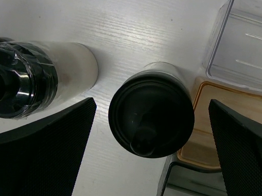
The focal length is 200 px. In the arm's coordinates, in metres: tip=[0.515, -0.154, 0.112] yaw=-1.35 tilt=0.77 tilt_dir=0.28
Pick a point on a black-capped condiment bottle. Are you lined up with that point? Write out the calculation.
Black-capped condiment bottle: pixel (150, 116)
Going straight down, the gripper lands at: (150, 101)
Offset right in the picture: about 0.002 m
Offset up in the picture: about -0.005 m
Picture right, in the arm's axes = (cos(yaw), sin(yaw)) = (cos(-1.35), sin(-1.35)) = (0.219, -0.976)
Picture up, in the arm's axes = (-sin(yaw), cos(yaw)) = (0.976, 0.219)
Move = offset right * picture right + offset up * picture up = 0.002 * (0.219, -0.976) + (-0.005) * (0.976, 0.219) = (-0.004, -0.003) m
Target = tip + move = (0.515, -0.154) + (-0.004, -0.003) = (0.511, -0.157) m
Distance to move = sqrt((-0.004)^2 + (-0.003)^2) = 0.005 m
Lined up (within 0.02 m)? 0.005 < 0.02, so yes
